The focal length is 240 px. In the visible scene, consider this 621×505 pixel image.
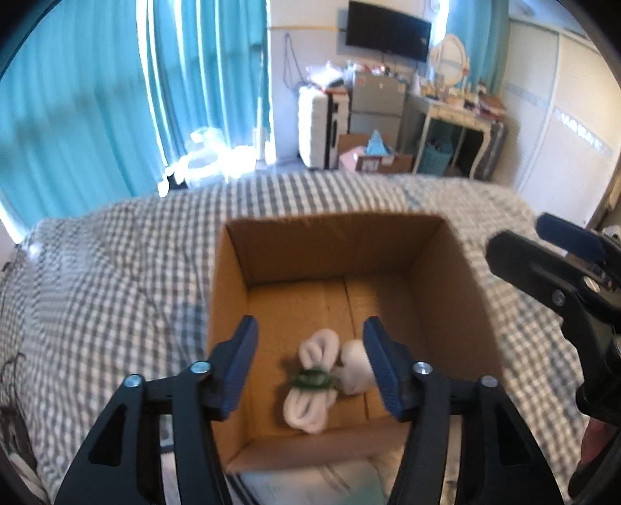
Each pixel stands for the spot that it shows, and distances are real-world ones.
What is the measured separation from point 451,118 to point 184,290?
6.626 feet

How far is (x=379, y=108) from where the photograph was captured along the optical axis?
1374 mm

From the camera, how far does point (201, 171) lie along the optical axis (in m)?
1.23

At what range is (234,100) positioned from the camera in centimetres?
155.2

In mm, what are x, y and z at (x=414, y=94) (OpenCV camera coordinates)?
(844, -1323, 1422)

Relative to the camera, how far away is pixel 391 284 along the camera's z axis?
11.57 inches

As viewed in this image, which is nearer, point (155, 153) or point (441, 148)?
point (155, 153)

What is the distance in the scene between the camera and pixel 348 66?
1268mm

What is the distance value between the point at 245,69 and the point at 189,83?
0.46 m

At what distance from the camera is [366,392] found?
218 mm

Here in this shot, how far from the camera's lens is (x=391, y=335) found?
0.840ft

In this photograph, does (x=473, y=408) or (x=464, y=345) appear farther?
(x=464, y=345)

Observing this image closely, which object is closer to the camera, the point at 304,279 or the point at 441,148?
the point at 304,279

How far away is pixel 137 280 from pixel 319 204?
0.32 meters

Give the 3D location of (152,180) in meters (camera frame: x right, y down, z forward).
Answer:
(-1.142, -0.593, 1.413)

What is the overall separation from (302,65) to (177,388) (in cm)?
199.5

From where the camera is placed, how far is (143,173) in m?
1.29

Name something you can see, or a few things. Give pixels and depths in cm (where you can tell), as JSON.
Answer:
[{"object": "open cardboard box", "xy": [438, 267], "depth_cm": 22.7}, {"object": "grey-and-white checked bed cover", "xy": [116, 272], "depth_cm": 28.8}, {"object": "green band", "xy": [312, 382]}, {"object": "white soft wad", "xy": [355, 367], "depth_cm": 20.5}]
